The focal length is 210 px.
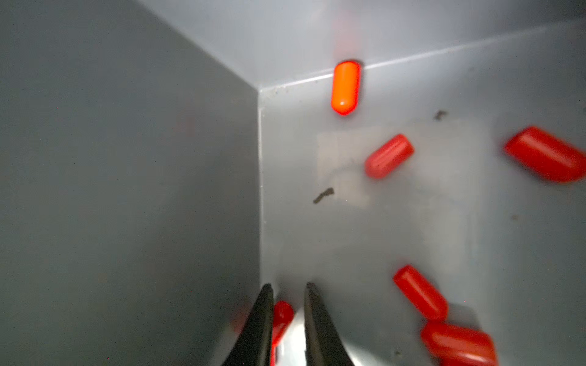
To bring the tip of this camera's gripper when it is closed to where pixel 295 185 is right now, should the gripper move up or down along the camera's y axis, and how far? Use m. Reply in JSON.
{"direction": "up", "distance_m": 0.049}

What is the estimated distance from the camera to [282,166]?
10.5cm

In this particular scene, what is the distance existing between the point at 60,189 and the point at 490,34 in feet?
0.433

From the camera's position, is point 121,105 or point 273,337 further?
point 273,337

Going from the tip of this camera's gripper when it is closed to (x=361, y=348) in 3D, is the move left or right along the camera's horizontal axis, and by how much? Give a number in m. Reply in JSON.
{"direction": "right", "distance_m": 0.031}

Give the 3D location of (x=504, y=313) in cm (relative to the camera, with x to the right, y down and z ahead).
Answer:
(7.4, 4.3, 7.1)

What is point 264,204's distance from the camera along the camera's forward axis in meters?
0.108

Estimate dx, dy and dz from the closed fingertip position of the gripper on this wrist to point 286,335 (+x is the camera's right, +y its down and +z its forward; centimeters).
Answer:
(-0.2, 2.0, 0.6)

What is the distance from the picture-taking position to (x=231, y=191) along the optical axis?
8.8 centimetres

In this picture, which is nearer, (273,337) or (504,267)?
(504,267)

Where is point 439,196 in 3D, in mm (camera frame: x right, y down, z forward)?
(57, 5, 79)

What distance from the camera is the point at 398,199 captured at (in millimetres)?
84

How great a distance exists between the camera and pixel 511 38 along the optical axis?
71 mm

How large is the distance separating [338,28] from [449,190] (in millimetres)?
68

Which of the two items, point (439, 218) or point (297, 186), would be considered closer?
point (439, 218)

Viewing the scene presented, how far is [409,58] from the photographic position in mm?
84

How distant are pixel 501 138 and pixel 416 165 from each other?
0.027 metres

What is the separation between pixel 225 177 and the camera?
0.085 m

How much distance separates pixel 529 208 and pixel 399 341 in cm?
6.5

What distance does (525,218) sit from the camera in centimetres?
6.9

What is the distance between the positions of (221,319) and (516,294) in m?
0.106

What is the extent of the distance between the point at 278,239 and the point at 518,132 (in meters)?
0.100

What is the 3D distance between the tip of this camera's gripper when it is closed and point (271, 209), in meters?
0.040

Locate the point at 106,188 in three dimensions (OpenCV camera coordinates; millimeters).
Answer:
(-45, 2, 50)

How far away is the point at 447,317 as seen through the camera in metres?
0.076
